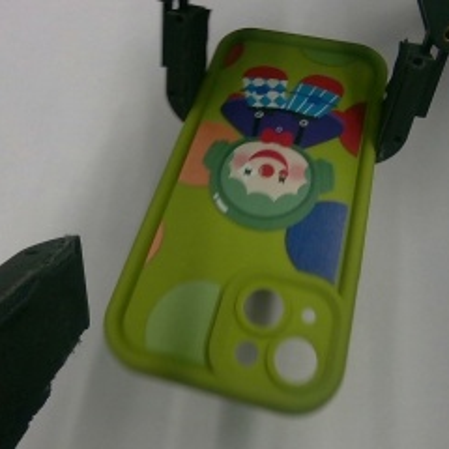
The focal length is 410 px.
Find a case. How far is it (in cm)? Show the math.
Pixel: (260, 232)
Edges: (159, 187), (364, 239)
Size in the image = √((364 − 159)² + (239 − 187)²) = 211 px
Physical size ≈ 7.7 cm
Depth = focal length × physical size ÷ size in the image = 410 × 7.7 ÷ 211 = 15.0 cm
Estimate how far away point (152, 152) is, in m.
0.261
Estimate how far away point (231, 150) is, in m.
0.159
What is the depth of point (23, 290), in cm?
6.9
